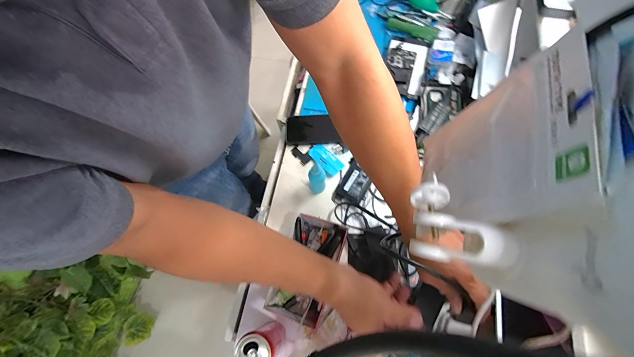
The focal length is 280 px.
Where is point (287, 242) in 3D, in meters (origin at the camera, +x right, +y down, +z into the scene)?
(-0.040, 0.086, 0.375)

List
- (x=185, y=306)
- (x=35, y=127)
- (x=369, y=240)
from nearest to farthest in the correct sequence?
(x=35, y=127) < (x=369, y=240) < (x=185, y=306)

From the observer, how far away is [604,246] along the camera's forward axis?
0.435 feet

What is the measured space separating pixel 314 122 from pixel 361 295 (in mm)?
453

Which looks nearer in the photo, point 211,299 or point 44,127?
point 44,127

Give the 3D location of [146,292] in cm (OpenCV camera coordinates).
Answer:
(-76.8, 51.2, 126.0)

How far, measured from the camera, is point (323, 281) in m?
0.340

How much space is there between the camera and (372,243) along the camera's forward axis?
0.546 meters

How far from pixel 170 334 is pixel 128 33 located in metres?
1.370

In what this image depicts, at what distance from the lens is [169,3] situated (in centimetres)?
22.3

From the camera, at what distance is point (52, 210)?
21.9 centimetres

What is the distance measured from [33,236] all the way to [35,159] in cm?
6.2

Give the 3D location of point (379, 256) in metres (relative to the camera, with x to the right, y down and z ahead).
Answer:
(0.119, 0.148, 0.528)

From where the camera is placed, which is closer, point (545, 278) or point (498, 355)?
point (498, 355)

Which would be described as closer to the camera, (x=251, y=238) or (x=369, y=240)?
(x=251, y=238)

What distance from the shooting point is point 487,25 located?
0.598 metres

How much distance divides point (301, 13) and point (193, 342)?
4.582 feet

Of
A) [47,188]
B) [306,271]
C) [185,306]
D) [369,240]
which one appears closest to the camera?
[47,188]

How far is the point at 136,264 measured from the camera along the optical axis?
104.8 cm

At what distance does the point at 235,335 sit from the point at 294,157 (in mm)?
391

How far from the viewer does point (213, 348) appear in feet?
4.146

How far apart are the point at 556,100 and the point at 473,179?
0.068 meters

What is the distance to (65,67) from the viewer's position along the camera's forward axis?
0.195 meters
